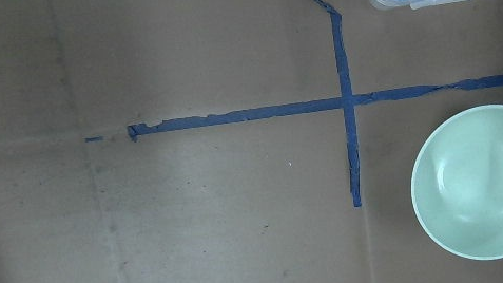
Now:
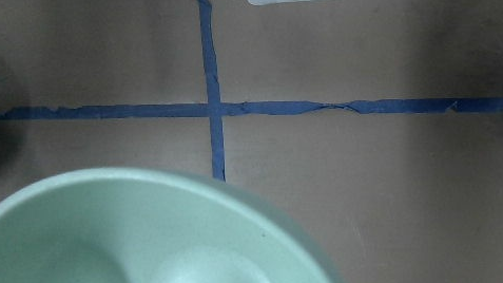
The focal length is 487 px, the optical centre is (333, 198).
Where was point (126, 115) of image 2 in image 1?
[270, 115]
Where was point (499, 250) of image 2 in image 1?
out of view
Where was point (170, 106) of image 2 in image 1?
[309, 102]
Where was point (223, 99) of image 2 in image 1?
[354, 92]
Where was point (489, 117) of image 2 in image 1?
out of view
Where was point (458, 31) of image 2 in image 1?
out of view
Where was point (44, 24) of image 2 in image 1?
[194, 45]
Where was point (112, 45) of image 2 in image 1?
[256, 57]
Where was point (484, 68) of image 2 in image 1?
out of view
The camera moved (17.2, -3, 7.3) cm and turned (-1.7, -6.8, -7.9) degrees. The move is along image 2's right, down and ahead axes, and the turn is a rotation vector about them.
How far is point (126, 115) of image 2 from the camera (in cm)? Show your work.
Same point in image 1: (270, 115)
Lens distortion: small
With the camera's turn undone = (270, 115) rotated by (1.7, 6.8, 7.9) degrees = (341, 97)
Disparity in x = 341 − 126 = 215 px
Pixels from centre = 341 − 333 = 8 px
Depth = (focal length × move right − pixels from centre × move ahead) / disparity = (487 × 17.2 − 8 × 7.3) / 215 = (8376.4 − 58.4) / 215 = 8318 / 215 = 38.7 cm
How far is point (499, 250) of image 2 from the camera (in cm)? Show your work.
Same point in image 1: out of view, so can't triangulate
Depth ≈ 37.0 cm
